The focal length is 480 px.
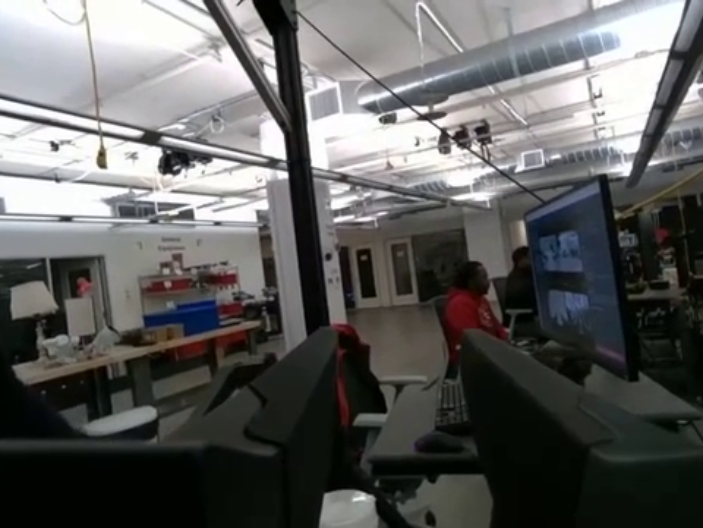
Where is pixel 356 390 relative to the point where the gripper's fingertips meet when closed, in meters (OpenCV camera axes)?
(0.013, 0.565, 2.084)

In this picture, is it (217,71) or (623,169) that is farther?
(623,169)

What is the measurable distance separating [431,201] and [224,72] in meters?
2.574

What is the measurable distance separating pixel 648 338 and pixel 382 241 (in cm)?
279.5

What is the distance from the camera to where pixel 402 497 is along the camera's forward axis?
6.273ft

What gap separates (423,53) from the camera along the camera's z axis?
3950 millimetres

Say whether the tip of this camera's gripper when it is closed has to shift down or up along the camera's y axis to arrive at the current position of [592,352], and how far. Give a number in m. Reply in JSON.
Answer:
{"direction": "down", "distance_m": 0.192}

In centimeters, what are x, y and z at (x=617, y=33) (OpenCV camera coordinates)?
(173.4, -150.4, 307.1)

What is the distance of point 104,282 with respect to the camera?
5309 mm

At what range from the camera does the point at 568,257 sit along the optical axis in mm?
1199

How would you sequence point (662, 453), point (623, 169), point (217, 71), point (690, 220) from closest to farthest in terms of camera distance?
point (662, 453)
point (217, 71)
point (690, 220)
point (623, 169)

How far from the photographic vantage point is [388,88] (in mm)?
3890

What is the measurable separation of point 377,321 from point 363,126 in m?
2.154

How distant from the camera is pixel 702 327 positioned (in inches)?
138.04

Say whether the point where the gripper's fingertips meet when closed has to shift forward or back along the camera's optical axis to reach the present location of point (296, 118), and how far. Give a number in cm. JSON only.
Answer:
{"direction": "forward", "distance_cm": 71.4}

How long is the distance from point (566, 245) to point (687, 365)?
3.115m

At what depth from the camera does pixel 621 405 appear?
1.156 meters

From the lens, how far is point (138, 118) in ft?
14.831

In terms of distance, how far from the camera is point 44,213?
507.8 centimetres

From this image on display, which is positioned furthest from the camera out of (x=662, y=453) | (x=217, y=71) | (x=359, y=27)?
(x=217, y=71)

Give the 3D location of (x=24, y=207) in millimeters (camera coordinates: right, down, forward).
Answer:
(-3449, -594, 5004)

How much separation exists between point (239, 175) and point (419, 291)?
2521 mm

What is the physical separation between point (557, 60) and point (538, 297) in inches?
98.22

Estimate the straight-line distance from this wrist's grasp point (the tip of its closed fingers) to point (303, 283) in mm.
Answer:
718

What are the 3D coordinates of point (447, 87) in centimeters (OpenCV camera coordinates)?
(75.7, -139.1, 374.4)

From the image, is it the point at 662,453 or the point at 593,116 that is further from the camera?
the point at 593,116

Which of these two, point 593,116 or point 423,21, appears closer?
point 423,21
